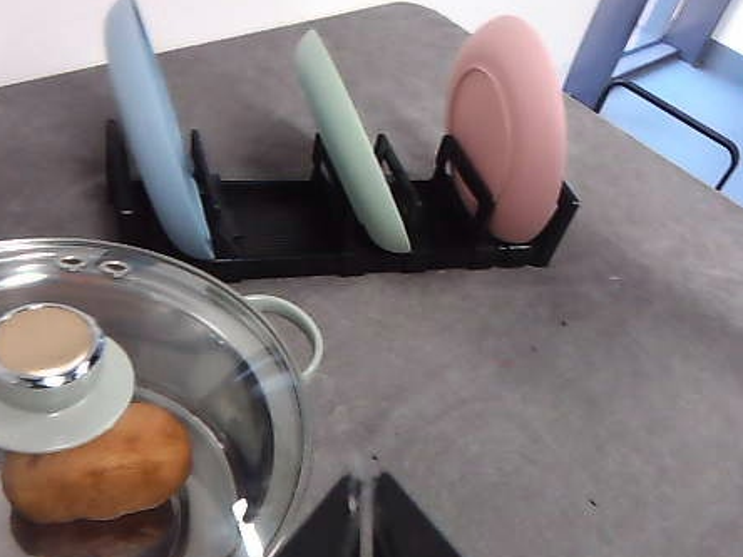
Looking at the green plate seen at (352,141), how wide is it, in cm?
3.4 centimetres
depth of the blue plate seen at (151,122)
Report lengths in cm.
50.5 centimetres
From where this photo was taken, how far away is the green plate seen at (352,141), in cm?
58.4 centimetres
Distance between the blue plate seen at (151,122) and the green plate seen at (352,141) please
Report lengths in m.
0.152 metres
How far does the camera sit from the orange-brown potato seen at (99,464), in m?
0.389 metres
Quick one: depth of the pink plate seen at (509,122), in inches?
24.4 inches
